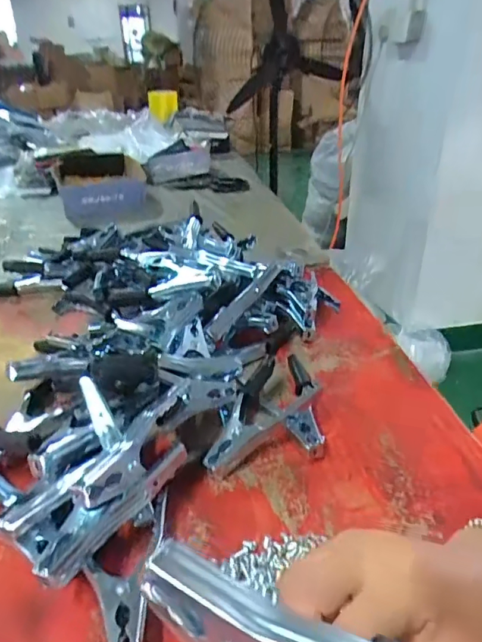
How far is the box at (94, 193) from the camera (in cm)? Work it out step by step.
Endpoints: (57, 188), (146, 188)
Physical span ≈ 22.7 cm
Span in the image = 146 − 57 = 89 px
Focal length ≈ 470 px
Distance = focal length × physical span ÷ span in the image = 470 × 22.7 ÷ 89 = 119.9 cm
